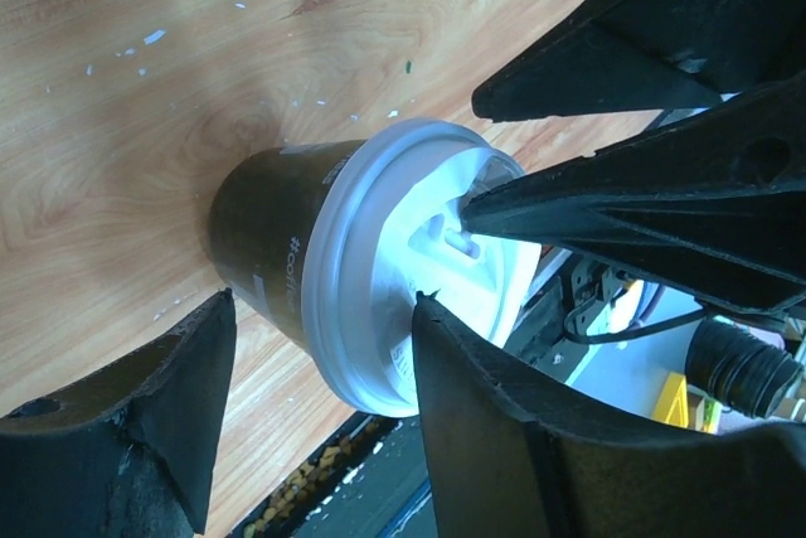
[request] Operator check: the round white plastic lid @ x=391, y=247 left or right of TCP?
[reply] right
